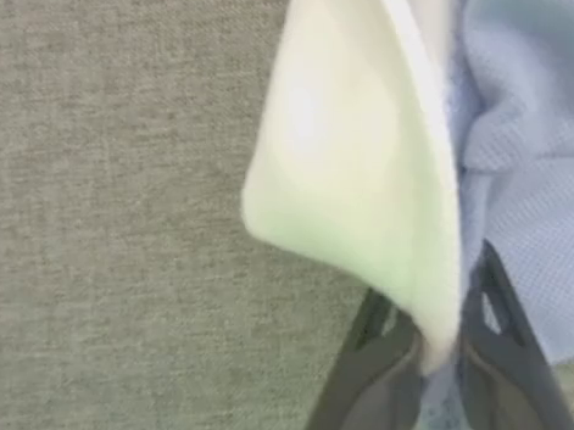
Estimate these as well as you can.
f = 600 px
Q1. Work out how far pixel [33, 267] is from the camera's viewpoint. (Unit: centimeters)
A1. 14.0 centimeters

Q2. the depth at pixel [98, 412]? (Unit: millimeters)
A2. 137 millimeters

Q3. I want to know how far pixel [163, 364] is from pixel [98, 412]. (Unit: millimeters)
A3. 18 millimeters

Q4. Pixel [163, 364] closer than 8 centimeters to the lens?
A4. no

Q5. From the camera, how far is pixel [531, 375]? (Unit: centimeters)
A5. 7.1 centimeters

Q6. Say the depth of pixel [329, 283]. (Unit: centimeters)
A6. 12.6 centimeters

